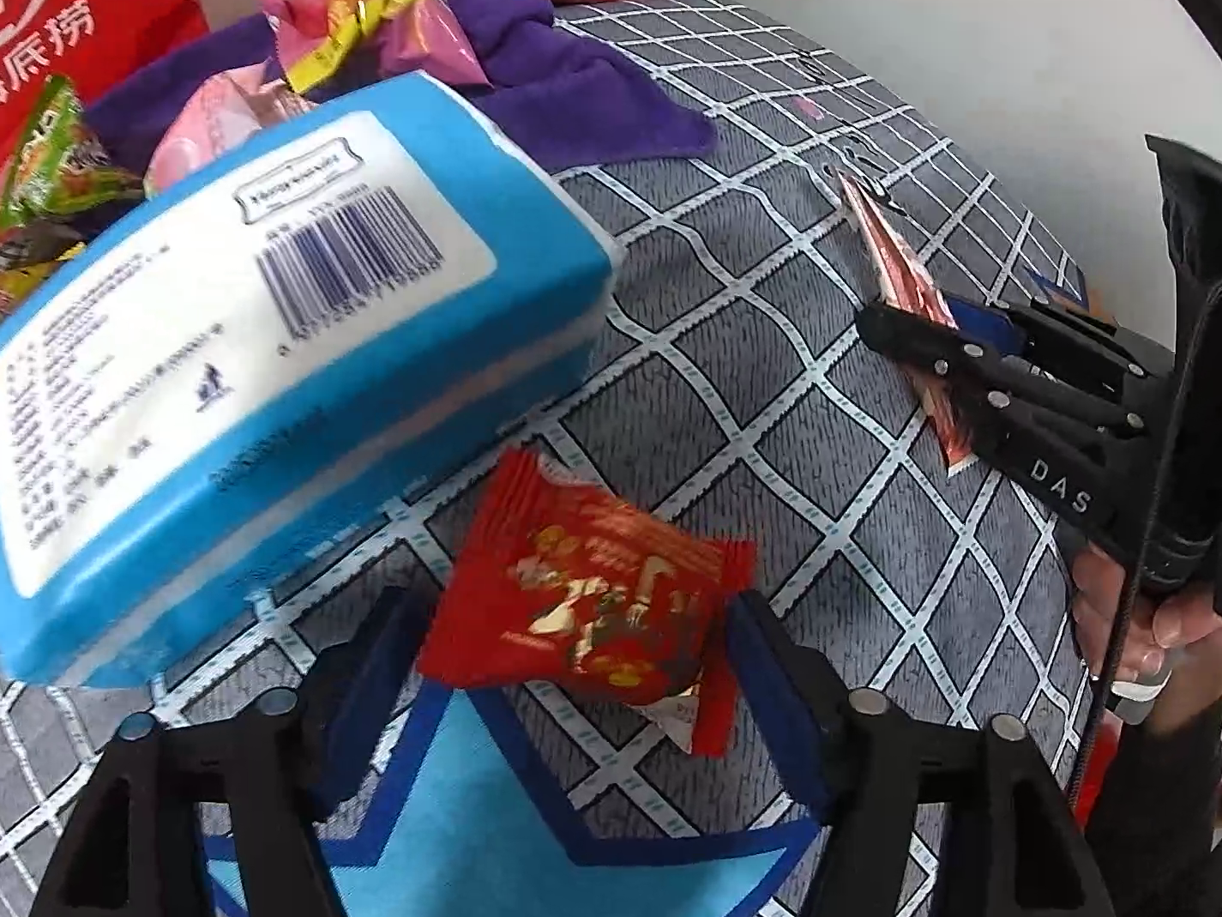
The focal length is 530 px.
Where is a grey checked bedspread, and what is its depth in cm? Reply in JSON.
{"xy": [754, 396], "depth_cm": 14.8}
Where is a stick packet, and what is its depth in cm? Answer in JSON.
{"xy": [891, 250], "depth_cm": 15.1}
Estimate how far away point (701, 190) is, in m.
0.18
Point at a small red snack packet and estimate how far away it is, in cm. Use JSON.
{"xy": [582, 602], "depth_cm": 10.1}
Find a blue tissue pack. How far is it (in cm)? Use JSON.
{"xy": [256, 345], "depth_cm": 7.5}
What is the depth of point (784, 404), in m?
0.15
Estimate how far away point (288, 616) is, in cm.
10.8
